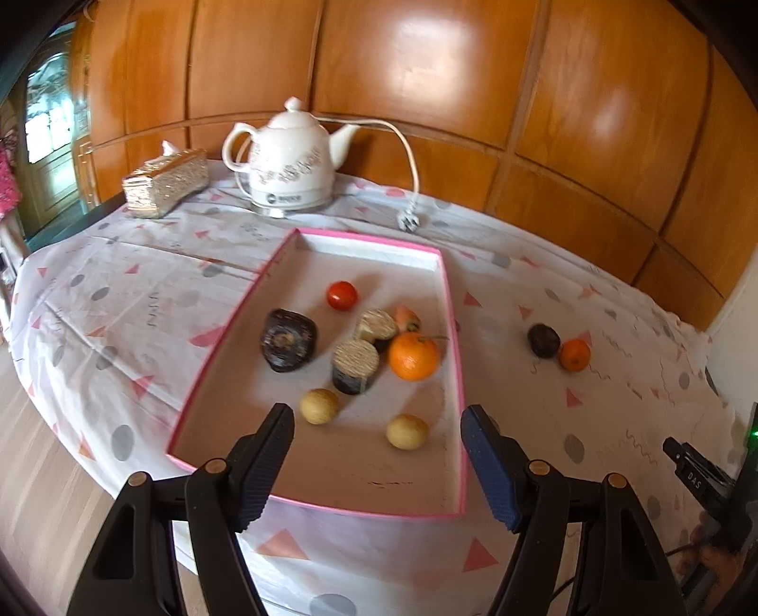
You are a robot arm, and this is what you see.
> Give me the depth of the pink-rimmed tray at (343, 465). Report lengths in millimeters.
179 mm or so.
> I want to know how far the large orange at (414, 354) is from the camera. Report lengths in millimeters.
The camera is 217 mm from the large orange at (414, 354).
> From the camera, how far is the white teapot at (293, 161), in millimeters?
Around 367 mm.
> Let's figure out how wide the large orange at (414, 354) is. Report lengths in millimeters.
Maybe 41 mm.
> how far away is the white teapot at (293, 161) from the pink-rimmed tray at (343, 465)
Report lengths in millimeters.
That's roughly 401 mm.
> In this picture, how far from the camera is the dark round fruit at (543, 339), in millimeters?
Estimated at 284 mm.
